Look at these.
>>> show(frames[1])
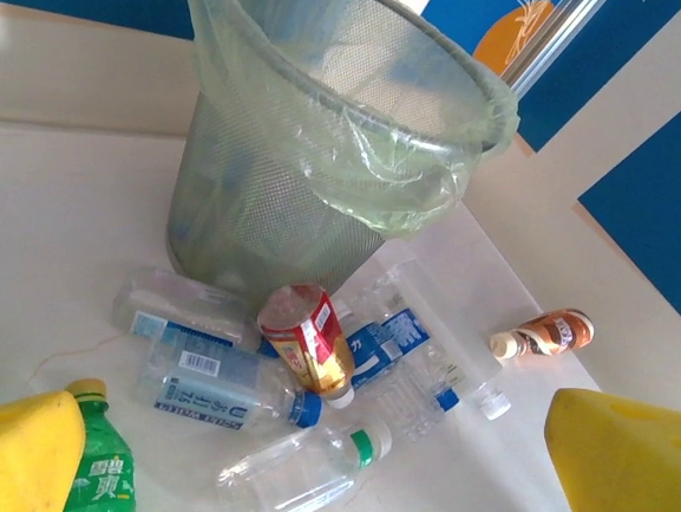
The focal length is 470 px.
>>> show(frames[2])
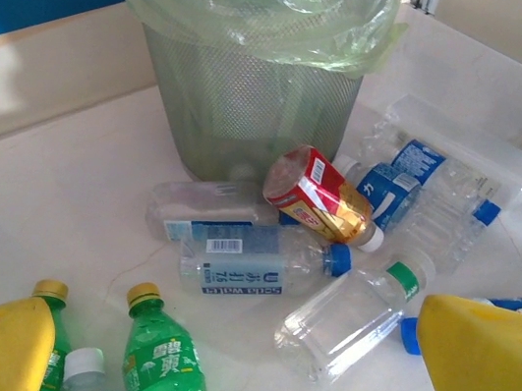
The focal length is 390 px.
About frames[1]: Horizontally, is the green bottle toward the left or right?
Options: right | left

left

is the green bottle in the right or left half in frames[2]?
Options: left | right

left

